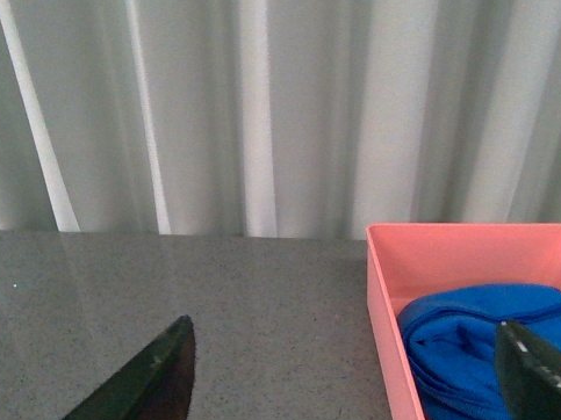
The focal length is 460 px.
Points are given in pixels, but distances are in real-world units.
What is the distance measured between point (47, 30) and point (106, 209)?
10.45 inches

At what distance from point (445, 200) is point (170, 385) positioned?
680 mm

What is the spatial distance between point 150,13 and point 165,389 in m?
0.57

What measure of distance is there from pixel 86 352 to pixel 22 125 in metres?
0.36

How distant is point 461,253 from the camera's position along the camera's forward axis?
0.54 meters

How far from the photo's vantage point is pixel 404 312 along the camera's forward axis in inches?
17.98

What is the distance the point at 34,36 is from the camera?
59.1cm

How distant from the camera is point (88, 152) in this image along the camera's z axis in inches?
26.94

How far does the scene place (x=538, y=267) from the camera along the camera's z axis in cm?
54.2

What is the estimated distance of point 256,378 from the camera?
18.01 inches

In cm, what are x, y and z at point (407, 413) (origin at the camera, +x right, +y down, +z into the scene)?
(9.3, 15.0, 32.9)

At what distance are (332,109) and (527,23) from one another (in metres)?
0.26

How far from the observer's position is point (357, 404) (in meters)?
0.43

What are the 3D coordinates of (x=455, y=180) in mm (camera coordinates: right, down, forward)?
(263, -44, 684)

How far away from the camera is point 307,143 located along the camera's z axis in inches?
25.47

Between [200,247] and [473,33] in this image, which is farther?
[200,247]

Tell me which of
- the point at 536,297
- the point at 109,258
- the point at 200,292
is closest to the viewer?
the point at 536,297

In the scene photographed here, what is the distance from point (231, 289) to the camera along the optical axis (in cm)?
59.1

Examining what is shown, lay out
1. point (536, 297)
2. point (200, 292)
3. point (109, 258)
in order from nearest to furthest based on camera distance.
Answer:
1. point (536, 297)
2. point (200, 292)
3. point (109, 258)

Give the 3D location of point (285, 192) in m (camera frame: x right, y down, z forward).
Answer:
(0.007, -0.025, 0.670)

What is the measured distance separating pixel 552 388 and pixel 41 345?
548 millimetres

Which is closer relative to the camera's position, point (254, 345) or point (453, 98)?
point (254, 345)

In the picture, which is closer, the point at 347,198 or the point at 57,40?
the point at 57,40
